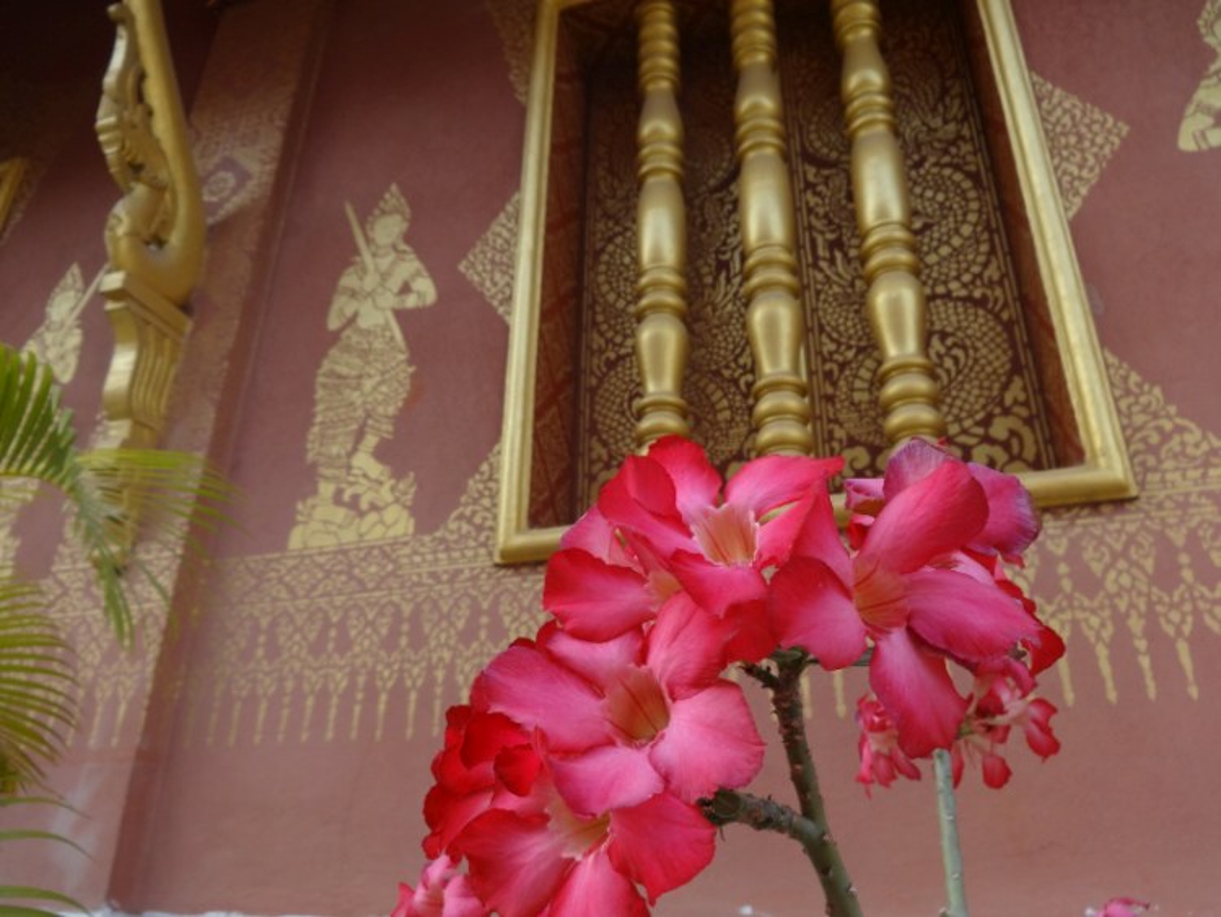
camera to the magenta petal at (964, 614) distance pls
Options: 15 inches | 7 inches

15 inches

camera to the pink flower at (910, 587) distance pls
Options: 34 inches | 16 inches

16 inches

camera to the flower center at (637, 706) distance pls
Options: 16 inches | 8 inches | 5 inches | 2 inches

16 inches

